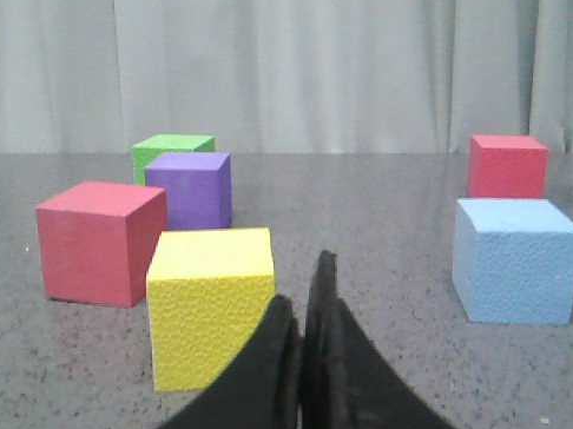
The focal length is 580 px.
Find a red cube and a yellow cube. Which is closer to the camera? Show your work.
Red cube: at (98, 230), depth ~ 35.4 cm
Yellow cube: at (211, 277), depth ~ 27.1 cm
Compare the depths: 27.1 < 35.4
Closer: yellow cube
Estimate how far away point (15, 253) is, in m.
0.451
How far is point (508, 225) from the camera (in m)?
0.343
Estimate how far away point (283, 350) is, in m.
0.094
